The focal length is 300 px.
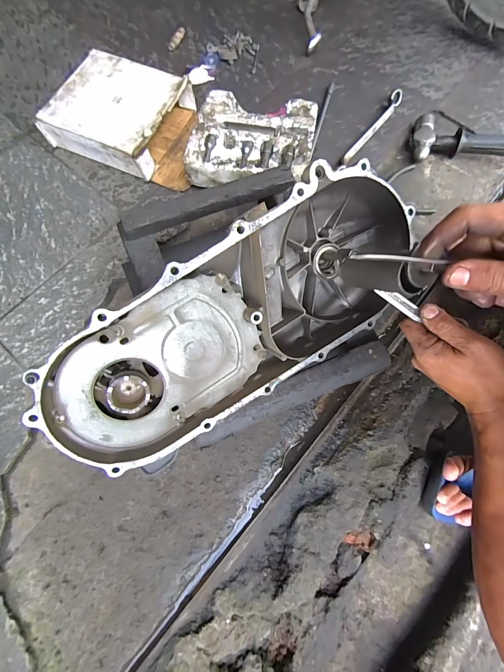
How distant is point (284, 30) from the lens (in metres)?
0.705

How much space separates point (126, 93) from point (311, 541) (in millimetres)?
822

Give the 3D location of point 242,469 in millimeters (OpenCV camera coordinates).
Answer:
(-14, 198, 445)

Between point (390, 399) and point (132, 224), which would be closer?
point (132, 224)

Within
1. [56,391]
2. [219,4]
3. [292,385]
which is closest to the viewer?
[56,391]

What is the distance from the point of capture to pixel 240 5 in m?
0.723

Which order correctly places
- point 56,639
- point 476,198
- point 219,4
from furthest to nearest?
1. point 219,4
2. point 476,198
3. point 56,639

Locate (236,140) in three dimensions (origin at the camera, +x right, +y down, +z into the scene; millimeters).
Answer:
(-27, -350, 537)

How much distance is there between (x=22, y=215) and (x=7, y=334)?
232mm

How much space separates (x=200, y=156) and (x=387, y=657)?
0.846 meters

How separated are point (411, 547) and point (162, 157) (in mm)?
819

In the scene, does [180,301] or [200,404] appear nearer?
[180,301]

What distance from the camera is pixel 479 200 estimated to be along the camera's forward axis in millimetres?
574

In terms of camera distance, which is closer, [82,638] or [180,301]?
[180,301]

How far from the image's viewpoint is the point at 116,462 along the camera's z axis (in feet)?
0.896

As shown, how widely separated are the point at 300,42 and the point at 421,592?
1.110 meters

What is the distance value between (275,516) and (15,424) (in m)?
0.411

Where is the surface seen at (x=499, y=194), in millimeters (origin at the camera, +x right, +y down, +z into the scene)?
(478, -275, 580)

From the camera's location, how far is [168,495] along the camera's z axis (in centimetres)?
43.2

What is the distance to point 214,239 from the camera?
1.597 ft

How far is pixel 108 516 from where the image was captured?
0.421 meters

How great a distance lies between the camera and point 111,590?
39.8 centimetres

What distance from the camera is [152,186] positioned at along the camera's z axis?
0.573 metres
